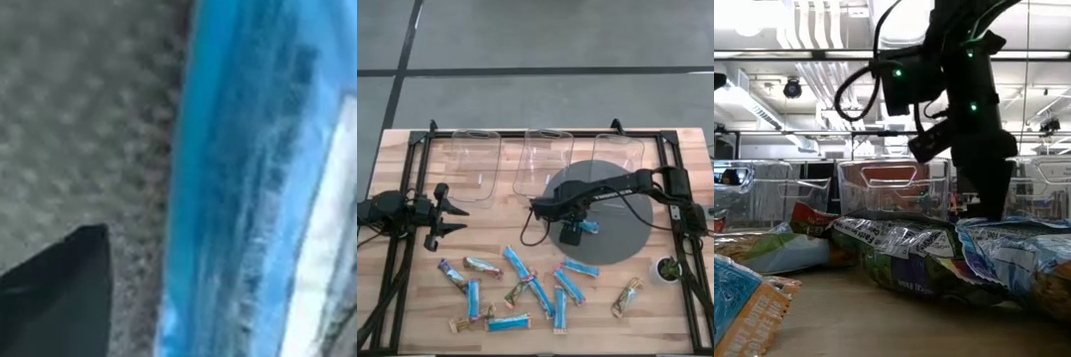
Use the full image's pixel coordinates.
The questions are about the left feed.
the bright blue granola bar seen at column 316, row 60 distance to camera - 0.11 m
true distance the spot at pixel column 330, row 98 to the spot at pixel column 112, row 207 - 0.04 m
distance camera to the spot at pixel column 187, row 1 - 0.11 m
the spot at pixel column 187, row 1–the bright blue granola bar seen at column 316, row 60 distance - 0.02 m
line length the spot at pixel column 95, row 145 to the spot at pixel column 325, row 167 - 0.04 m
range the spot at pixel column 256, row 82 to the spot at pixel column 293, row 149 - 0.01 m
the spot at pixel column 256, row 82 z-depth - 0.11 m
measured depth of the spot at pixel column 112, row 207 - 0.13 m
